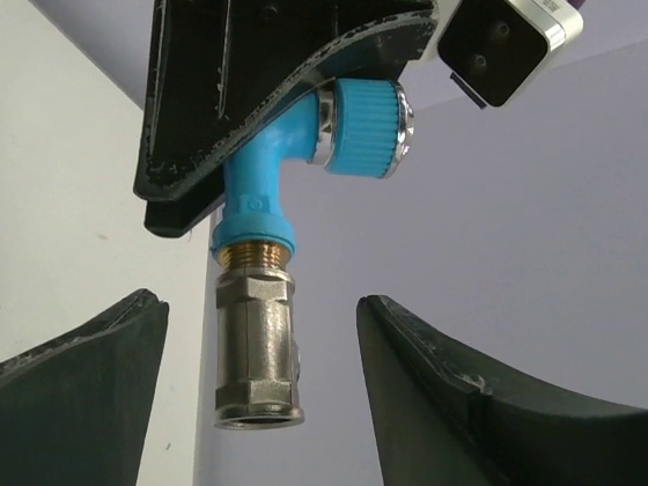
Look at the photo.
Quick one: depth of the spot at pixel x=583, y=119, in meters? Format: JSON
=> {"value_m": 0.799}
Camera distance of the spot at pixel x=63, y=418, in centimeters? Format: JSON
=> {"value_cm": 7.2}
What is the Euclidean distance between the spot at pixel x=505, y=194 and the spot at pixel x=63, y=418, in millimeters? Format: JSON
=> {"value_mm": 798}
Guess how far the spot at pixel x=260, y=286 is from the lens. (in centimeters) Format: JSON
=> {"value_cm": 13.7}
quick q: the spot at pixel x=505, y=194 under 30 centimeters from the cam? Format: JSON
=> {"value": false}
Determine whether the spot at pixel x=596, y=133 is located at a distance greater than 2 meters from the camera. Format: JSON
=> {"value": false}
